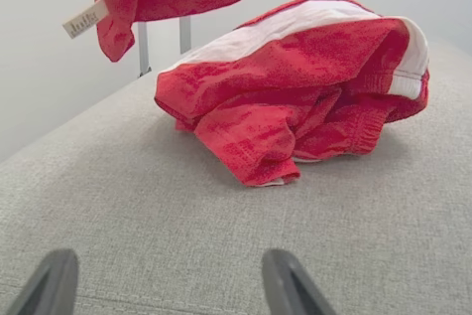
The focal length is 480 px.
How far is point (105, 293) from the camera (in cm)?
27.5
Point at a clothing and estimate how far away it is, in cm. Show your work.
Position in the image: (288, 91)
Edges: (200, 138), (421, 33)
Size in pixels = √((421 - 200)² + (138 - 33)²) = 245 px
Real size ≈ 15.7 cm
Distance = focal length · real size / size in pixels = 480 · 15.7 / 245 = 30.8 cm
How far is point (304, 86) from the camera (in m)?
0.320
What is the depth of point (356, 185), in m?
0.316
